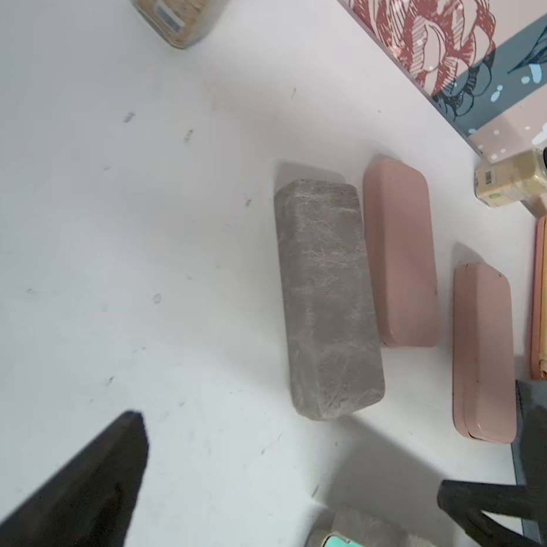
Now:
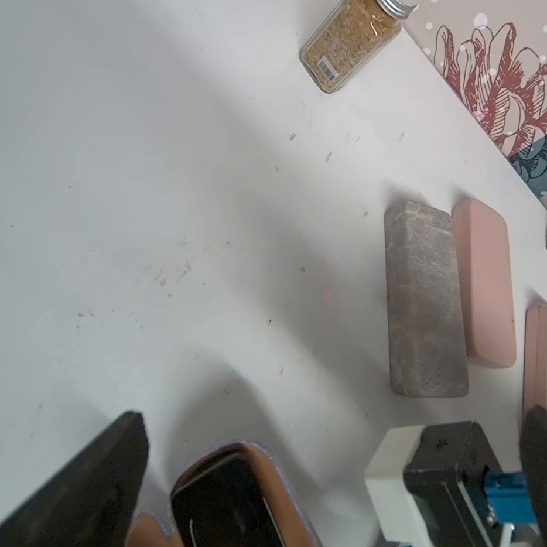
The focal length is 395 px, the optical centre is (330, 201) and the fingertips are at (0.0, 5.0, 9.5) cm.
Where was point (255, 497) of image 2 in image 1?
out of view
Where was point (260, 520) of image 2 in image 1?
out of view
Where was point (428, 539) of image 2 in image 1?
out of view
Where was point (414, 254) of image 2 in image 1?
[308, 248]
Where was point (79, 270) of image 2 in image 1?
out of view
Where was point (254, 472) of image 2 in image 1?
out of view
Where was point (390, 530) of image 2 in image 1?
out of view
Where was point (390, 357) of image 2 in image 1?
[291, 375]
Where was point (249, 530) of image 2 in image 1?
out of view
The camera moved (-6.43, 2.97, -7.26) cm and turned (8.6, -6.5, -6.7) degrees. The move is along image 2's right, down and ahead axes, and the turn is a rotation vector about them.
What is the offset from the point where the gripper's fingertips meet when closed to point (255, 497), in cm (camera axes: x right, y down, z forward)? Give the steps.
In image 1: out of view, so can't triangulate
Depth by eye ≈ 16.9 cm
Right of the camera ≈ -3.3 cm
Down from the camera ≈ 11.9 cm
Offset = (right, down, depth) − fingertips = (-3.3, 11.9, 16.9) − (0.0, 5.0, 9.5) = (-3.3, 6.9, 7.4) cm
Would closing now pinch that exact spot? no
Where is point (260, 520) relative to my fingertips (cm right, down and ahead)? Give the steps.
In image 1: out of view, so can't triangulate
Depth by eye ≈ 16.6 cm
Right of the camera ≈ -2.9 cm
Down from the camera ≈ 12.6 cm
Offset = (right, down, depth) − fingertips = (-2.9, 12.6, 16.6) − (0.0, 5.0, 9.5) = (-2.9, 7.6, 7.1) cm
Would closing now pinch that exact spot? no
